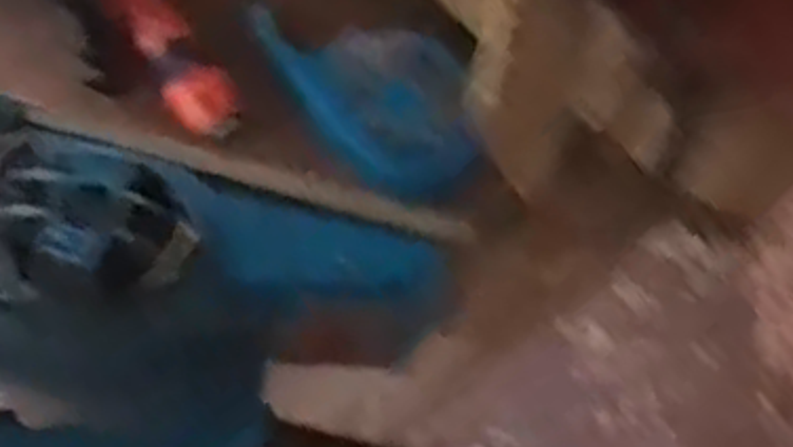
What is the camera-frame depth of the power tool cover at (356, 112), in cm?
72.1
